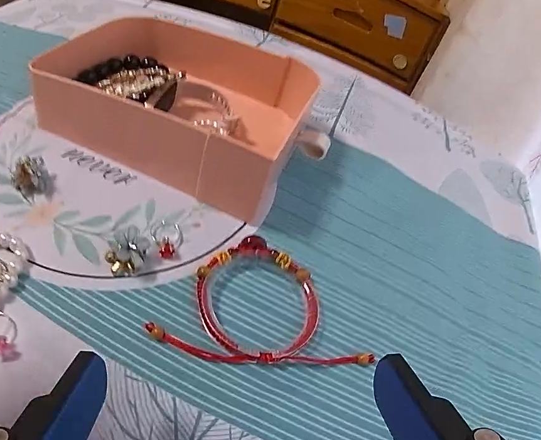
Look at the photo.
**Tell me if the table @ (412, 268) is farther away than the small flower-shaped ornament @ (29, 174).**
yes

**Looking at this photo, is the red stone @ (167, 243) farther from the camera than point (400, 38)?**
no

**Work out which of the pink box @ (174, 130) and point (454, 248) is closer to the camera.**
the pink box @ (174, 130)

